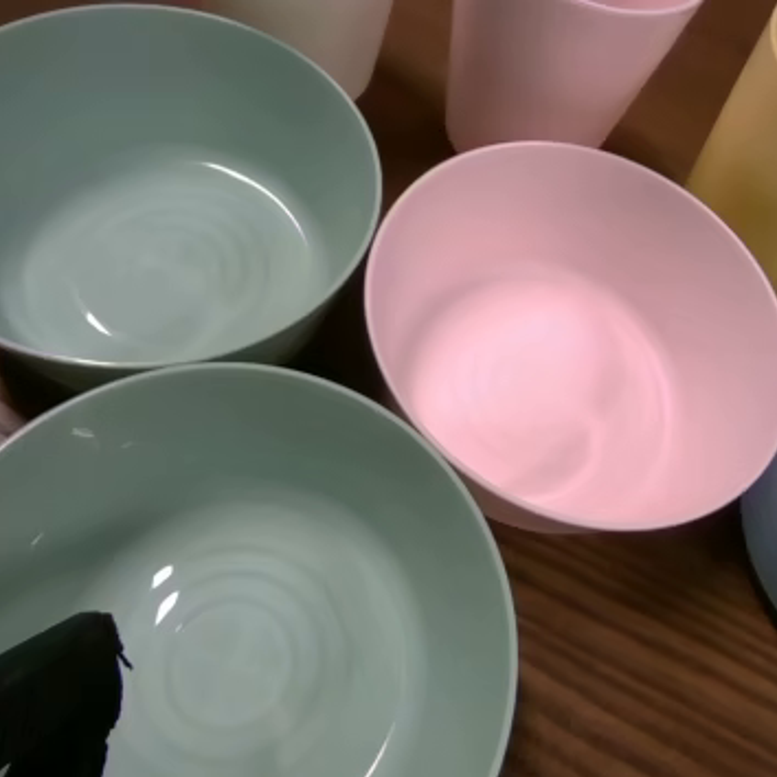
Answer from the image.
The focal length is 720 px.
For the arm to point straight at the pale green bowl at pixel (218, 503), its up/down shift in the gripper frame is 4 cm down.
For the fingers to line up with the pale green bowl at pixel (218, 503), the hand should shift 7 cm left.
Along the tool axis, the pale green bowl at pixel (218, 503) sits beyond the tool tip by 9 cm.
